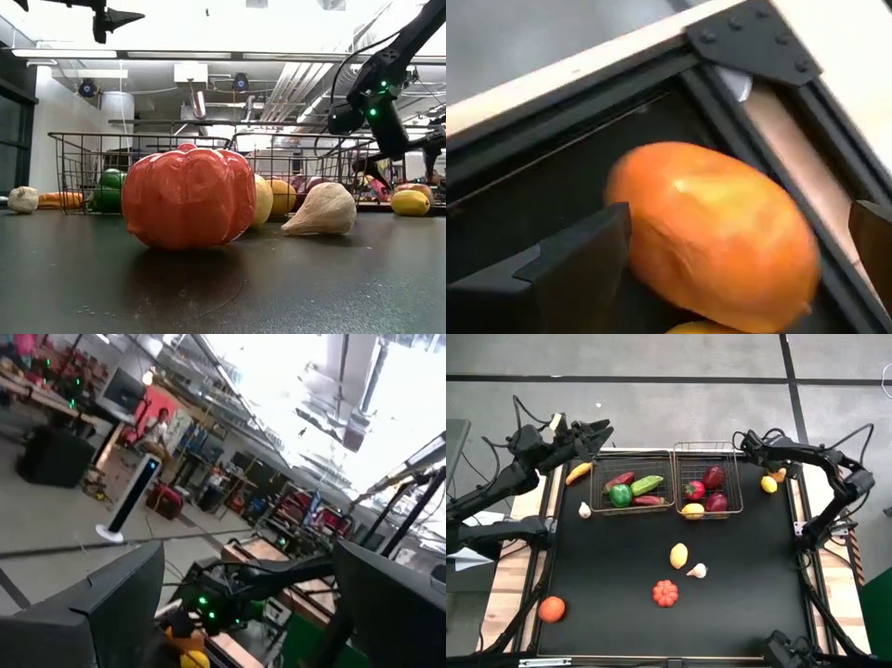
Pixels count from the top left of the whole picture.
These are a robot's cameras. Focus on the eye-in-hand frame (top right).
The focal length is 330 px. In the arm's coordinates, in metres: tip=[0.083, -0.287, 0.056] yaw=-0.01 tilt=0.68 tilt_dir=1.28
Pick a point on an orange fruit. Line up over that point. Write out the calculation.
Orange fruit: pixel (712, 236)
Where the gripper would land: (747, 214)
Error right in the picture: about -0.013 m
Error up in the picture: about -0.007 m
Picture right, in the arm's axes = (cos(yaw), sin(yaw)) = (cos(-0.01), sin(-0.01)) = (1.000, -0.010)
Picture up, in the arm's axes = (-sin(yaw), cos(yaw)) = (0.010, 1.000)
Move = error right * picture right + error up * picture up = -0.013 * (1.000, -0.010) + (-0.007) * (0.010, 1.000) = (-0.013, -0.007) m
Target = tip + move = (0.083, -0.287) + (-0.013, -0.007) = (0.070, -0.294) m
Distance to move = sqrt((-0.013)^2 + (-0.007)^2) = 0.015 m
Lined up before the move (within 0.02 m)? 0.015 < 0.02, so yes
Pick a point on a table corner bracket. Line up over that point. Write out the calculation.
Table corner bracket: pixel (752, 38)
Where the gripper would land: (747, 214)
Error right in the picture: about 0.023 m
Error up in the picture: about 0.112 m
Picture right, in the arm's axes = (cos(yaw), sin(yaw)) = (cos(-0.01), sin(-0.01)) = (1.000, -0.010)
Picture up, in the arm's axes = (-sin(yaw), cos(yaw)) = (0.010, 1.000)
Move = error right * picture right + error up * picture up = 0.023 * (1.000, -0.010) + 0.112 * (0.010, 1.000) = (0.024, 0.112) m
Target = tip + move = (0.083, -0.287) + (0.024, 0.112) = (0.107, -0.175) m
Distance to move = sqrt(0.024^2 + 0.112^2) = 0.115 m
Lined up before the move (within 0.02 m)? 0.115 >= 0.02, so no
